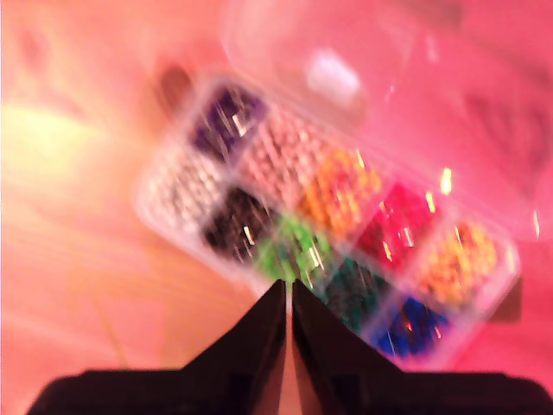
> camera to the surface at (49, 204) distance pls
Along the camera's viewing axis, the surface at (49, 204) is 17 cm out.
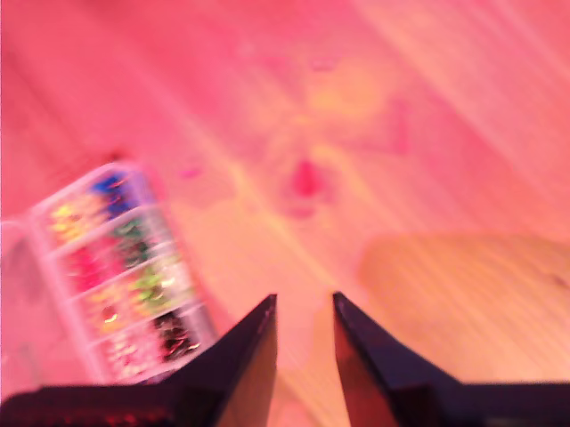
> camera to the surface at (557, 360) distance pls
Along the camera's viewing axis, the surface at (557, 360) is 17 cm out.
